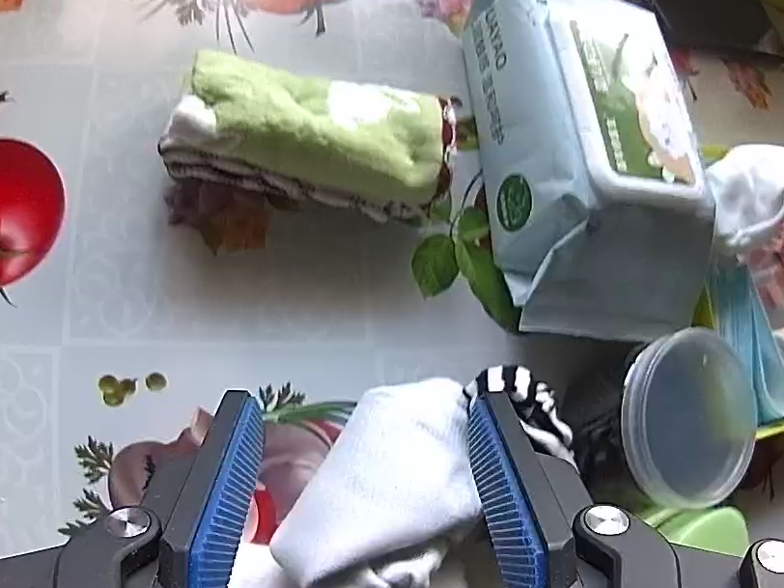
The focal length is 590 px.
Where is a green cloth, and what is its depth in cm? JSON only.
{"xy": [372, 142], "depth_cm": 22.1}
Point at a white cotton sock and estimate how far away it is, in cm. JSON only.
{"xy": [377, 518], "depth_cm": 16.7}
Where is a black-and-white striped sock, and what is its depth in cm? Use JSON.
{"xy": [533, 400], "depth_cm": 19.7}
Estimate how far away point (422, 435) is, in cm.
18.4
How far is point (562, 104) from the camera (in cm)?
22.3
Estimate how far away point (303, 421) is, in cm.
22.1
